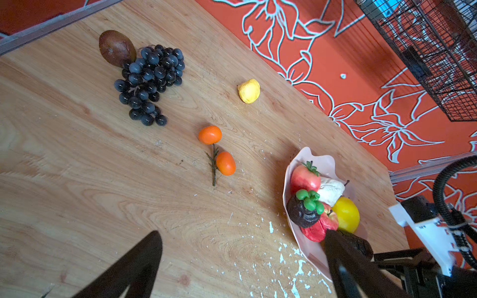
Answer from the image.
Prompt: Which way along the image's horizontal axis does the small yellow fruit at (249,89) need to go to meet the lemon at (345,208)? Reply with left or right.
Response: right

Prompt: Moving the lemon toward the small yellow fruit at (249,89): up or down, as seen in the picture?
Response: up

Prompt: Is the small yellow fruit at (249,89) narrow enough for gripper fingers that max out at 40 mm?
Response: nope

Prompt: Is the small yellow fruit at (249,89) down or up from the bowl at (312,249) as it appears in the image?
Response: up

